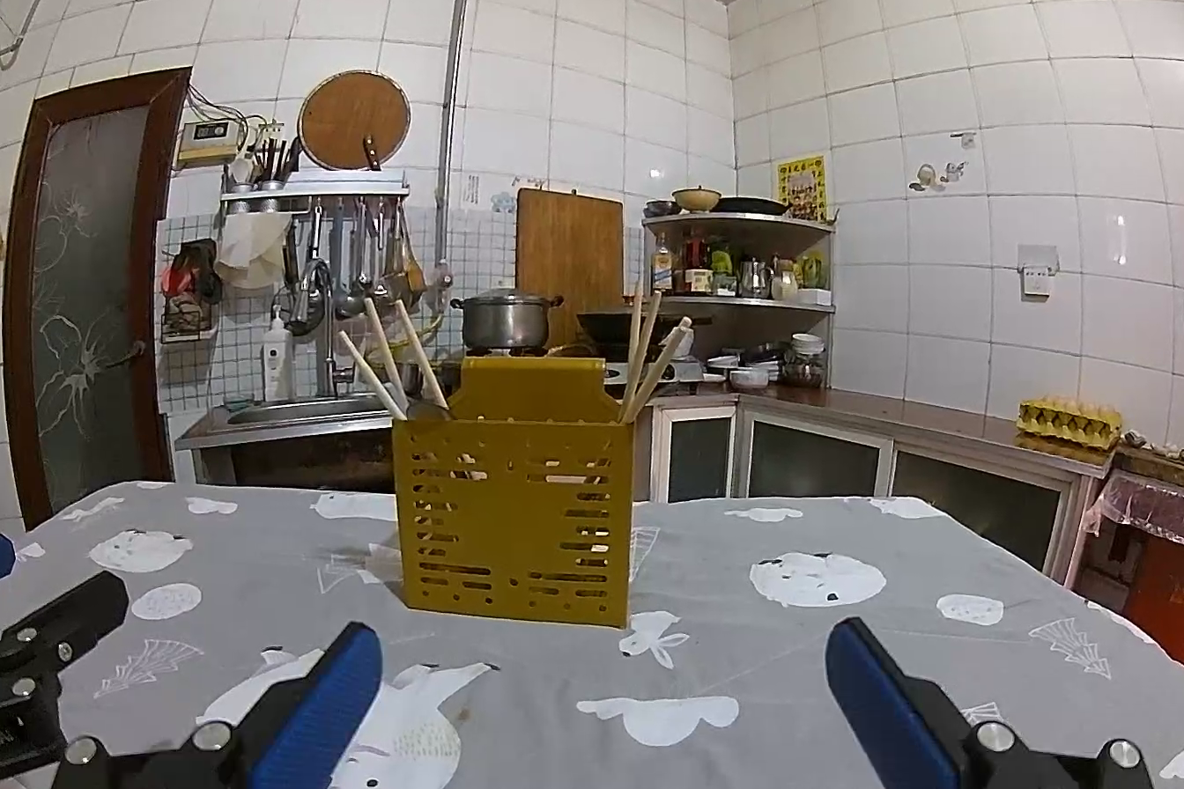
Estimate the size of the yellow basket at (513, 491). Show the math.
True span ~ 18.2 cm
Edge pixels: (510, 617), (514, 359)
Span in pixels = sqrt((514 - 510)**2 + (617 - 359)**2) = 258 px
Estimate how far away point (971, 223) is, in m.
1.358
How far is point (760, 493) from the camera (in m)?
1.642
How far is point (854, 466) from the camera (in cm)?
132.6
